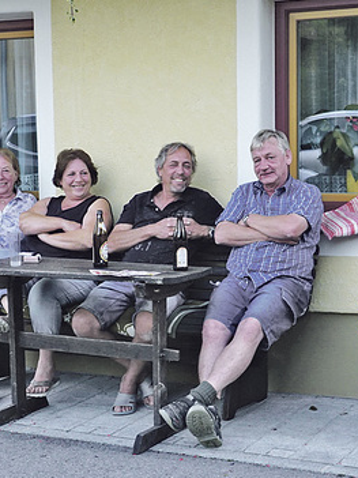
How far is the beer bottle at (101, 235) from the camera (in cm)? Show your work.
Endpoints: (100, 209), (100, 268)
True size ~ 29.8 cm
Size in pixels = 268 - 209 = 59 px
Focal length ~ 1010 px
Depth = focal length * true size / size in pixels = 1010 * 29.8 / 59 = 510.1 cm
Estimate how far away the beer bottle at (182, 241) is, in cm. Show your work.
Endpoints: (181, 212), (181, 270)
True size ~ 28.6 cm
Size in pixels = 270 - 212 = 58 px
Depth = focal length * true size / size in pixels = 1010 * 28.6 / 58 = 498.0 cm
